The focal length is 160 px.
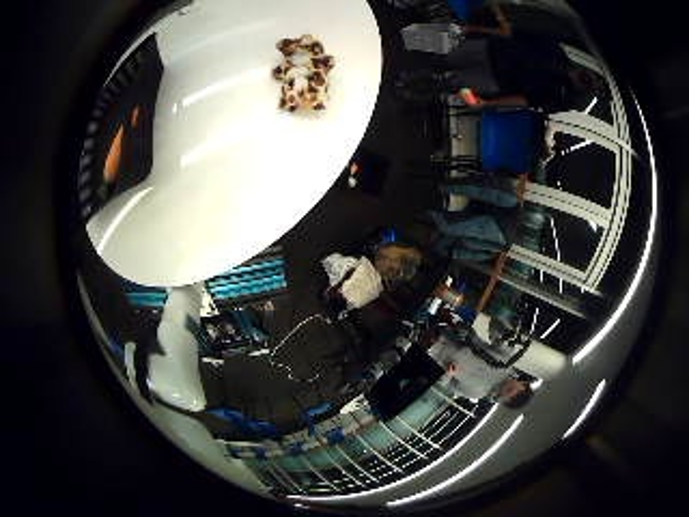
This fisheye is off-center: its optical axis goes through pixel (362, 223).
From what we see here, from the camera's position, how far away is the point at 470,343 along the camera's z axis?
717 mm

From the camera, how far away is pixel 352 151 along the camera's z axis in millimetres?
382

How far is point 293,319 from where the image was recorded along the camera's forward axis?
4.021 ft

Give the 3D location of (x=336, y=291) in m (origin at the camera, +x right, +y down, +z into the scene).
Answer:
(-0.213, 0.535, 1.112)

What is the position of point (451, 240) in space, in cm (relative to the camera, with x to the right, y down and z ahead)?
(73.9, 18.4, 129.7)

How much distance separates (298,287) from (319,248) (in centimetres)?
37.1

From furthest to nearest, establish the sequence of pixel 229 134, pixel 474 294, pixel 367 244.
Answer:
pixel 474 294
pixel 367 244
pixel 229 134

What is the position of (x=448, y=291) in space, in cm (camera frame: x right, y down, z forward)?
(45.2, 39.7, 77.2)

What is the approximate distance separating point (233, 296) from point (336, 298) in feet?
3.147

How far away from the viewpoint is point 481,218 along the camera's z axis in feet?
3.300

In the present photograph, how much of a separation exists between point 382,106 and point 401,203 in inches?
37.41

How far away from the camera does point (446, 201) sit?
2.200 meters

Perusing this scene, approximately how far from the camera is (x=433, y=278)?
33.95 inches

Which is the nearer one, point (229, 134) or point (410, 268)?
point (229, 134)

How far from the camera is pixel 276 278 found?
1.361ft

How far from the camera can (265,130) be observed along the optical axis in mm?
260

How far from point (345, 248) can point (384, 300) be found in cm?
71.2

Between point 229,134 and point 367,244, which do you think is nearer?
point 229,134

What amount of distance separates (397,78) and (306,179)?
1605mm

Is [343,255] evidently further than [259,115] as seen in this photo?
Yes

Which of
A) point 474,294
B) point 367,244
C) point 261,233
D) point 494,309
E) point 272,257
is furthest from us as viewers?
point 494,309

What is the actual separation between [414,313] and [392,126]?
147.5cm

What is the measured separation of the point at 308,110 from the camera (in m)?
0.296
